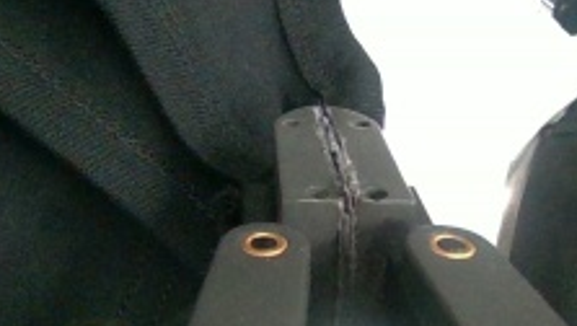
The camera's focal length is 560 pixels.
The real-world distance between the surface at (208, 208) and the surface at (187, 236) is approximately 0.7 cm.
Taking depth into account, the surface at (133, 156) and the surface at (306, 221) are 4.8 cm apart.
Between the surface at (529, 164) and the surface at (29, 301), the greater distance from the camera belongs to the surface at (529, 164).
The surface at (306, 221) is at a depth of 8.3 cm.
